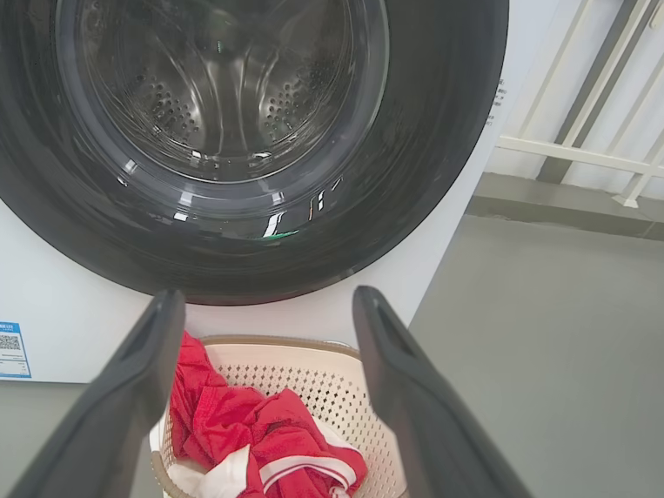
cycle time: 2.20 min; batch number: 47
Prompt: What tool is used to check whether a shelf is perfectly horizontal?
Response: A spirit level

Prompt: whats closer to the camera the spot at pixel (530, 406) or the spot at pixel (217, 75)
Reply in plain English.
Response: The spot at pixel (217, 75) is in front.

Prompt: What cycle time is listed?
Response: 2.20 min

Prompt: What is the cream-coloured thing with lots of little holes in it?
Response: It is a laundry basket.

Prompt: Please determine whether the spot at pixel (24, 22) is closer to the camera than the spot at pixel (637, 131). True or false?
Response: true

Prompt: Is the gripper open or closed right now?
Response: The gripper is open.

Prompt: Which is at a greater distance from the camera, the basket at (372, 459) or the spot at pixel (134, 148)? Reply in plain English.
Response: The basket at (372, 459) is further.

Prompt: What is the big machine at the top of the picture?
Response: A front-loading washing machine

